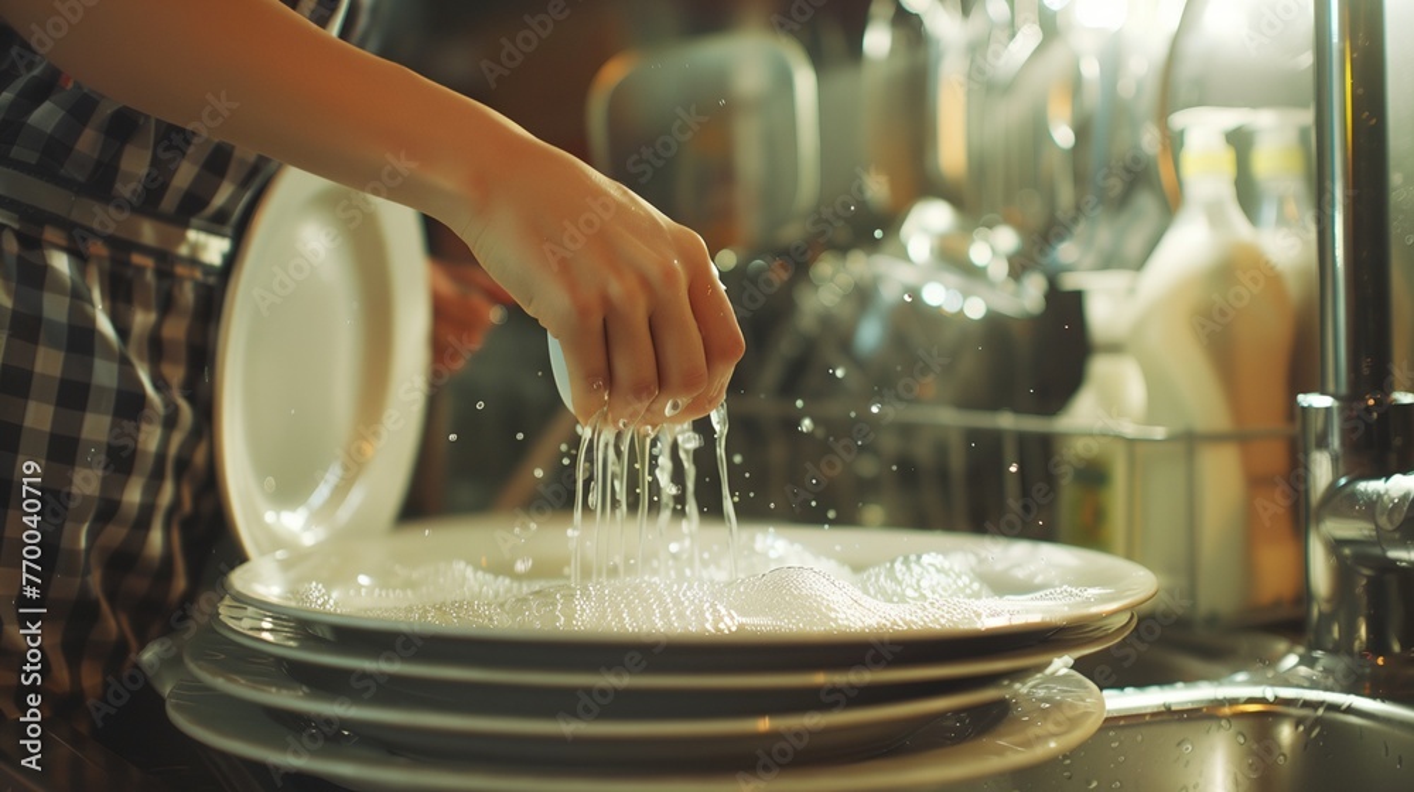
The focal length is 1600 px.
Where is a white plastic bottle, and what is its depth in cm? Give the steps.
Position in the image: (1205, 375)
Opposite edges: (1196, 617), (1209, 108)
Size in pixels = sqrt((1209 - 1196)^2 + (617 - 108)^2) = 509 px
Real size: about 21.0 cm
Distance = focal length * real size / size in pixels = 1600 * 21.0 / 509 = 66.0 cm
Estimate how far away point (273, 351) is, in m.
0.708
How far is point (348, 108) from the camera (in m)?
0.439
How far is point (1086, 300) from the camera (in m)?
0.737
